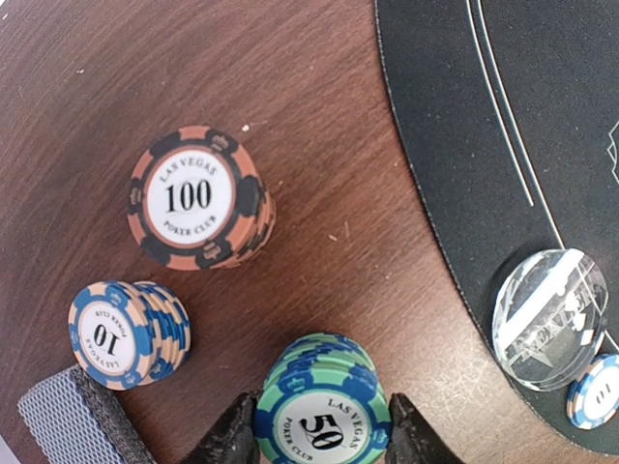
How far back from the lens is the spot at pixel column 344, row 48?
Roughly 4.8 in
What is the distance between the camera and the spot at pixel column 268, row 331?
Roughly 4.8 in
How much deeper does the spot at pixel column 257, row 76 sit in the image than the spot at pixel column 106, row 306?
Roughly 1.1 in
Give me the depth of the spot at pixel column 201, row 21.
Roughly 4.9 in
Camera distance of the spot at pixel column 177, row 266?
Roughly 3.2 in
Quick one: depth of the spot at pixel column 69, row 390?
Roughly 4.2 in
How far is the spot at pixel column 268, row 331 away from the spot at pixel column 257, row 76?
Roughly 4.1 in
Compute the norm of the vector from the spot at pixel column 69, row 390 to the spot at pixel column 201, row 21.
Roughly 7.2 in
